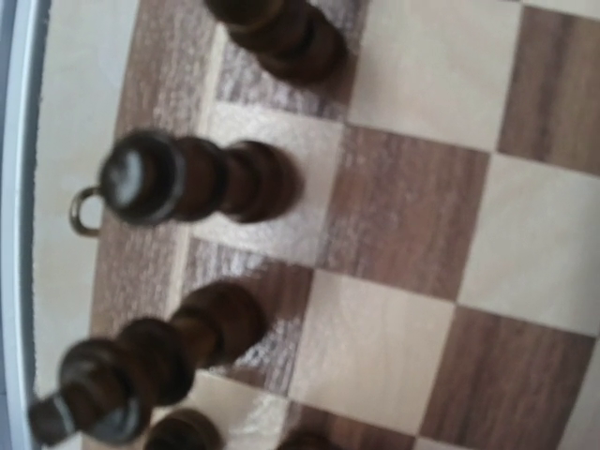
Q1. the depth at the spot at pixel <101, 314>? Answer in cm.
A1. About 11.6cm

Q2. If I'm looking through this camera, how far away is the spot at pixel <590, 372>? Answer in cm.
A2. About 8.6cm

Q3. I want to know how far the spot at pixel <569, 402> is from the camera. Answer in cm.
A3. About 8.7cm

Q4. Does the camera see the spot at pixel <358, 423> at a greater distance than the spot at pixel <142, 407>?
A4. Yes

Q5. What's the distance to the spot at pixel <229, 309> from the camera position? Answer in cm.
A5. About 9.5cm

